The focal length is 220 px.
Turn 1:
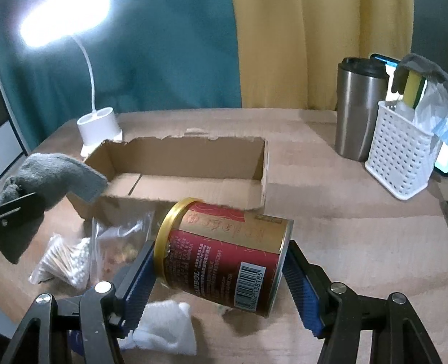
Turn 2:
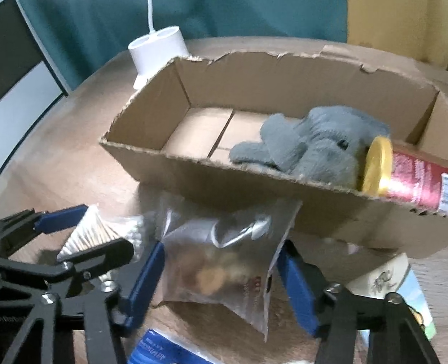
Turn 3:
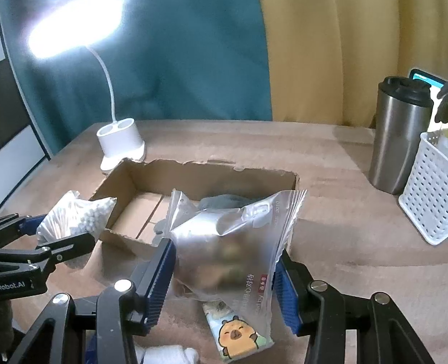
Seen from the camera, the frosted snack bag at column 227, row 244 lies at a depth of 0.106 m.
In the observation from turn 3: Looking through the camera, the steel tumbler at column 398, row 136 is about 0.219 m away.
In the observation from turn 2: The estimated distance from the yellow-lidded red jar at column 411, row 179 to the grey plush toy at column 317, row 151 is 0.064 m.
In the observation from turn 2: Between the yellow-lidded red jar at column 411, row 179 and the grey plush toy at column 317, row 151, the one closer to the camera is the yellow-lidded red jar.
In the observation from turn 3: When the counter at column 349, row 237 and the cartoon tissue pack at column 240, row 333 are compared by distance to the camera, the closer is the cartoon tissue pack.
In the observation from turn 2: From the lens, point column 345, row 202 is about 0.090 m away.
